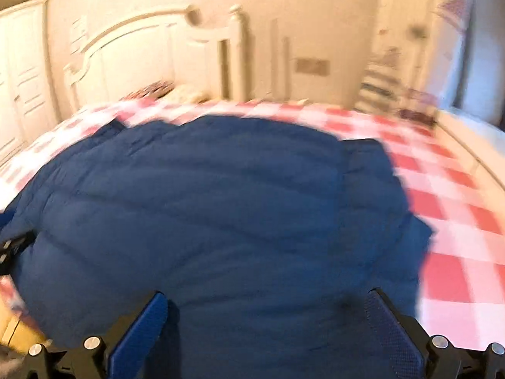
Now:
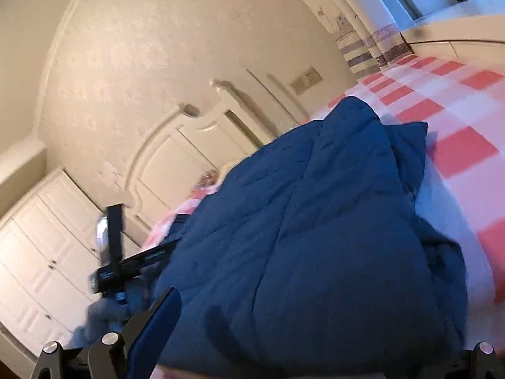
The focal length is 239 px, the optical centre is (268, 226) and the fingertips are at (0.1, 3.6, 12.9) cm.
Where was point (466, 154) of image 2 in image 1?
[449, 284]
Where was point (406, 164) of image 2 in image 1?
[408, 253]
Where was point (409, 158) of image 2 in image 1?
[411, 251]
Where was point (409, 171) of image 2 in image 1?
[408, 263]
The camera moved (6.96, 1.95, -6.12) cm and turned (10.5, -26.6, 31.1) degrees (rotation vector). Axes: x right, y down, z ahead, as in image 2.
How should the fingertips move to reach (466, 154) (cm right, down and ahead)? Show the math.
Same point in image 1: (449, 284)
Lens distortion: too large to triangulate
Estimated depth ≈ 12.7 cm
Right of the camera ≈ 14.9 cm
Down from the camera ≈ -5.4 cm
From the fingertips = (right, down, depth) - fingertips = (14.9, -5.4, 12.7) - (0.1, 3.6, 12.9) = (14.8, -9.0, -0.2) cm
Between the fingers? no
